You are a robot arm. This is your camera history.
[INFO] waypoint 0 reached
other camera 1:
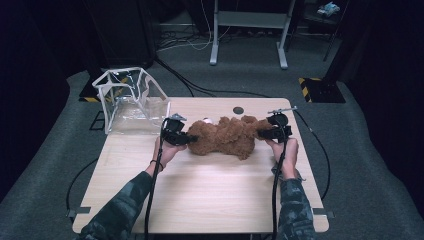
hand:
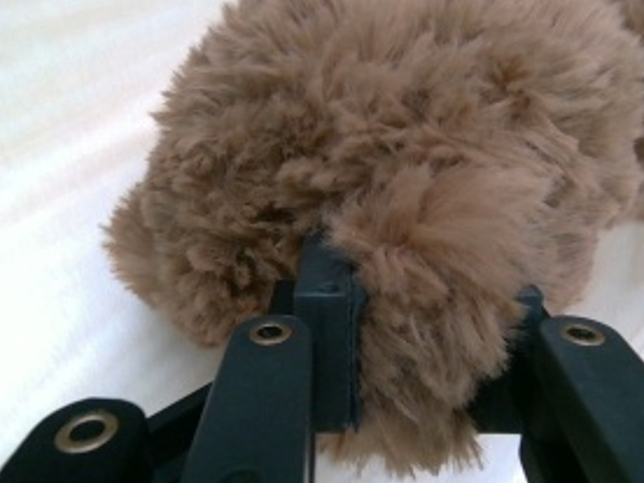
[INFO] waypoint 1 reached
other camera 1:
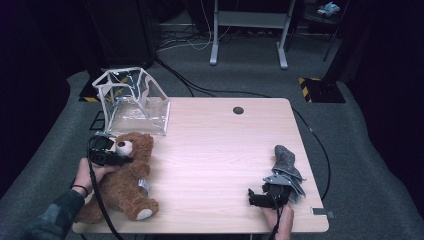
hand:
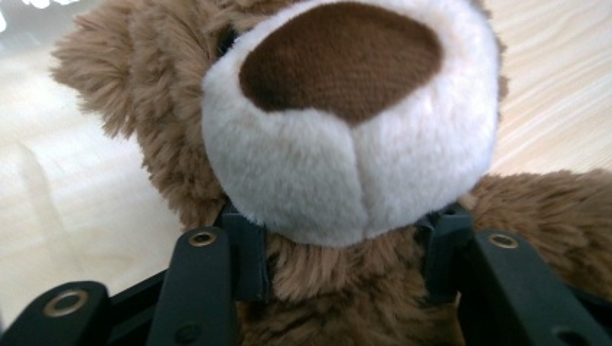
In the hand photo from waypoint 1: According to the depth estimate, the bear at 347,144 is 6.7 centimetres from the camera.
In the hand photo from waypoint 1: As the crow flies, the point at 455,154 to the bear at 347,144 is 2.5 centimetres.
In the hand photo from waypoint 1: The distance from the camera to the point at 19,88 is 17.7 centimetres.
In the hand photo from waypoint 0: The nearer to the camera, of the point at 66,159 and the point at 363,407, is the point at 363,407.
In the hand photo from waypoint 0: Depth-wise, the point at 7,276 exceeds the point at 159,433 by 10.6 centimetres.
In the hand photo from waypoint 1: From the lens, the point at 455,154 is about 7.0 centimetres away.
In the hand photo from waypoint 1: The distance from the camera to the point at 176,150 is 9.1 centimetres.
